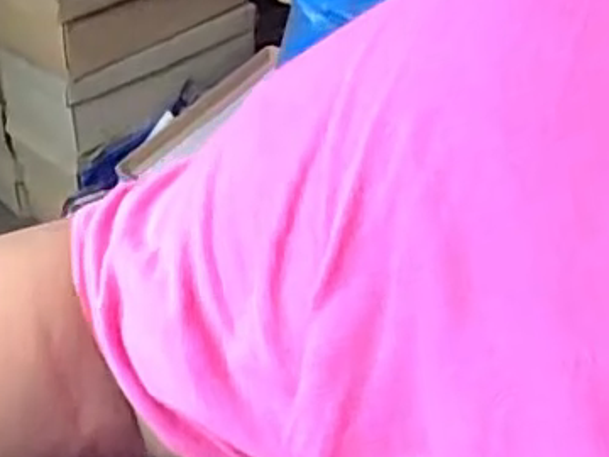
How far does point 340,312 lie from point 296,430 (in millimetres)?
34

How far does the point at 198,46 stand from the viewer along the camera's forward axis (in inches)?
50.51

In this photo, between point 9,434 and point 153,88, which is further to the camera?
point 153,88

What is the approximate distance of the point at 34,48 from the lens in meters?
1.192

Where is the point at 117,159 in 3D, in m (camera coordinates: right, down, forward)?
(-0.240, -0.088, 1.226)

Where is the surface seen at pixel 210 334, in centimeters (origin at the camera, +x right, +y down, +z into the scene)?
(-2.8, 3.1, 29.0)

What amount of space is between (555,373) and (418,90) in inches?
2.76

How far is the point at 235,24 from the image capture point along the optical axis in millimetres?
1321

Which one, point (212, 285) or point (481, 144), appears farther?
point (212, 285)

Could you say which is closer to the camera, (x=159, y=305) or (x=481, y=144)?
(x=481, y=144)

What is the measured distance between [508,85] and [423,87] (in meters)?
0.023

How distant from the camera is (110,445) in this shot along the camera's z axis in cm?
35.4

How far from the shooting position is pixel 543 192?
0.209m

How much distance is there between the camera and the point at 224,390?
0.289 m

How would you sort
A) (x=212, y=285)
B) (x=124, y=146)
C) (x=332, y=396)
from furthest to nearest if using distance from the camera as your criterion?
(x=124, y=146)
(x=212, y=285)
(x=332, y=396)

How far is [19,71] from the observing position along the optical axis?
1.216 m

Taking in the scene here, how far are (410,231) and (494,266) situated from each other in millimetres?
23

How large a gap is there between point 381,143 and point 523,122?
0.037 metres

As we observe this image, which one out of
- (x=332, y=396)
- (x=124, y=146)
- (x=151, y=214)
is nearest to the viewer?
(x=332, y=396)

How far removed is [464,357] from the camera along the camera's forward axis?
222mm

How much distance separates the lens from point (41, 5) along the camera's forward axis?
1130 mm

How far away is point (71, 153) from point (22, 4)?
8.78 inches

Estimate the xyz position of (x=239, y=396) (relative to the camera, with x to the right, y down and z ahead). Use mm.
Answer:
(-20, 50, 290)
